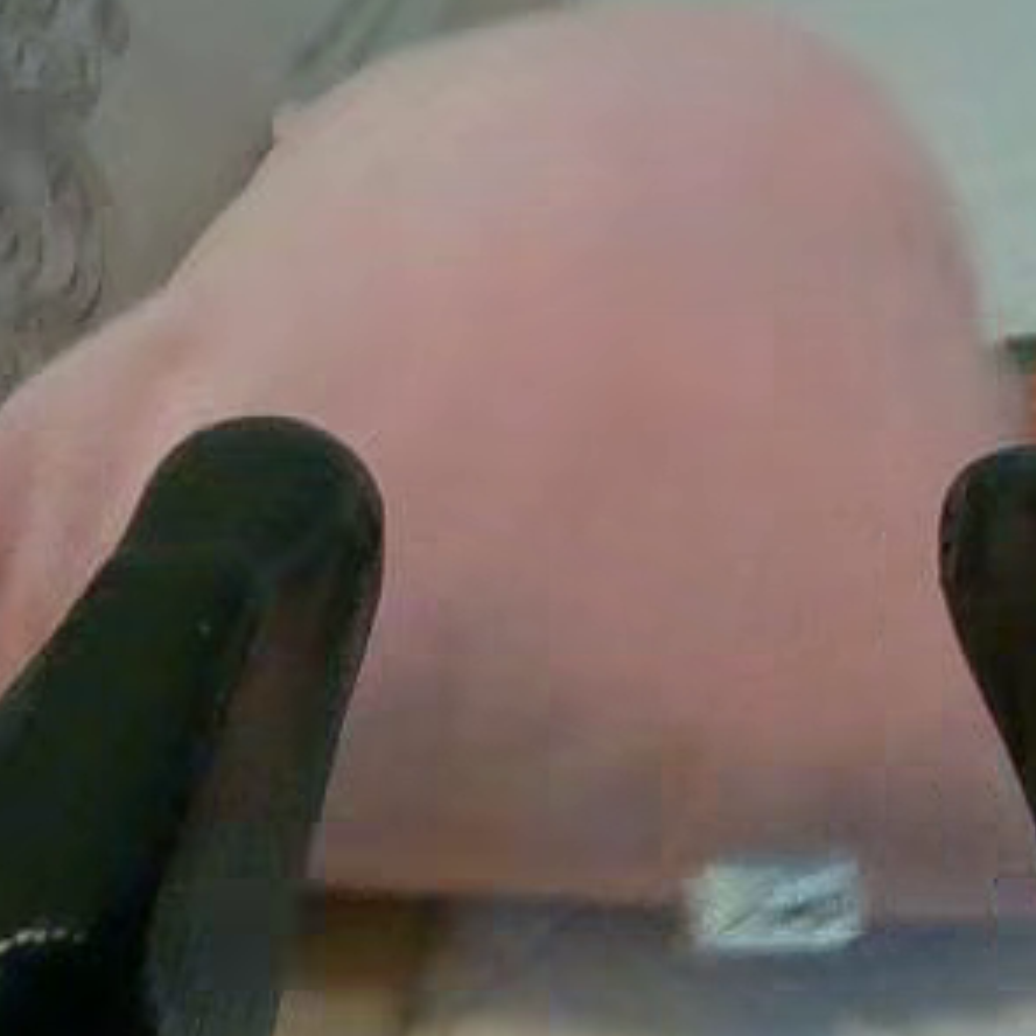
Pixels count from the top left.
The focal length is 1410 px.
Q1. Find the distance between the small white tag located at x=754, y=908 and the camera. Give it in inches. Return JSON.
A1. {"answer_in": 9.6}

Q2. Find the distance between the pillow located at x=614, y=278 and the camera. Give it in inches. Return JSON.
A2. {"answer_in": 12.7}

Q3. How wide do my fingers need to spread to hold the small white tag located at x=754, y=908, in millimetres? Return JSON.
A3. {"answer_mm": 16}

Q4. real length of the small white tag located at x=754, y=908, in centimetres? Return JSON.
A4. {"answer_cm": 3.1}

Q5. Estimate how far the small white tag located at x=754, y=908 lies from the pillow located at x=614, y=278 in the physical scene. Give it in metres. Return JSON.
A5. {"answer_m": 0.140}

